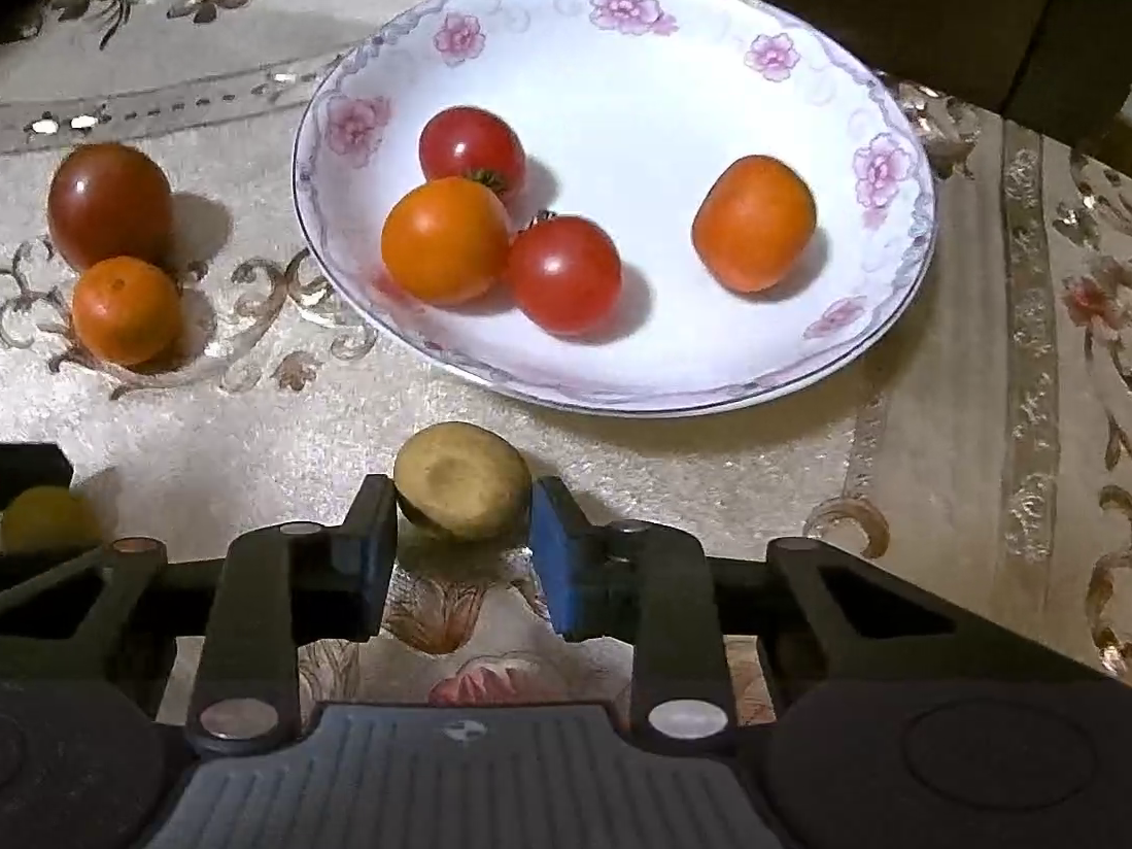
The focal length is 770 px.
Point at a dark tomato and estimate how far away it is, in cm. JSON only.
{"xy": [110, 204], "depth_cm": 19.7}
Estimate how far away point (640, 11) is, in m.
0.253
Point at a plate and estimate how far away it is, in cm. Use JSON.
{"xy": [857, 78], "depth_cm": 21.1}
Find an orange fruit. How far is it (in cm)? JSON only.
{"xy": [127, 310], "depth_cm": 18.8}
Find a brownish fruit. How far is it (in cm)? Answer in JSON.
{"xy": [461, 480], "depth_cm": 13.2}
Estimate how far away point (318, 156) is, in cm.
20.6
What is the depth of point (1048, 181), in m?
0.222
